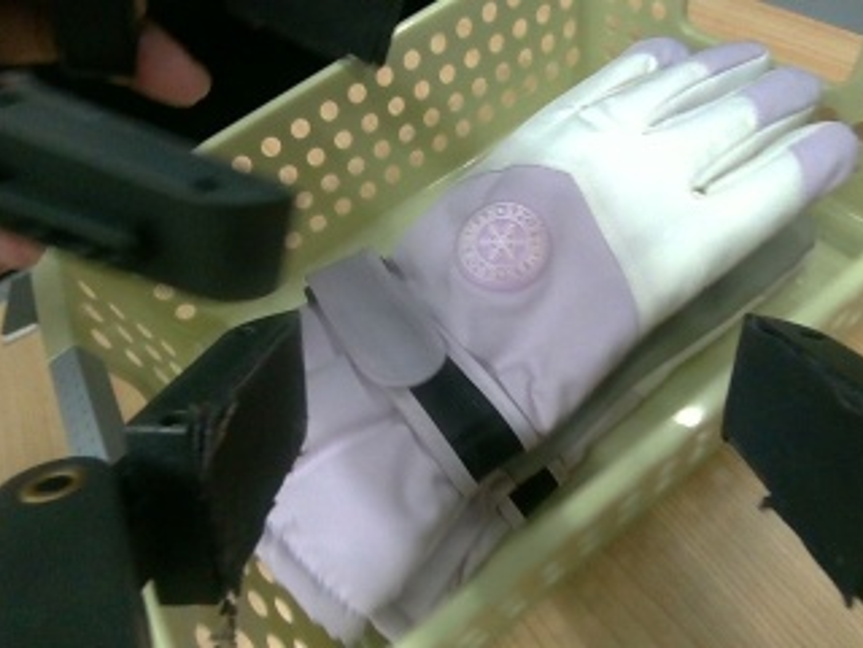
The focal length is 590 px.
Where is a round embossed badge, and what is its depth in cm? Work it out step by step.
Location: (502, 238)
Edge pixels: (459, 245), (548, 245)
Span in pixels = 548 - 459 = 89 px
Actual span ≈ 2.8 cm
Depth = focal length × actual span / span in pixels = 590 × 2.8 / 89 = 18.6 cm
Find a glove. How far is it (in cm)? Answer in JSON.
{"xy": [670, 163], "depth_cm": 18.5}
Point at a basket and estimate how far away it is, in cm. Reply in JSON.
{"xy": [368, 136], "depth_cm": 27.6}
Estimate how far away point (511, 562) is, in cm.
12.2
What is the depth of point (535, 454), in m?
0.187
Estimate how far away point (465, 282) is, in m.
0.183
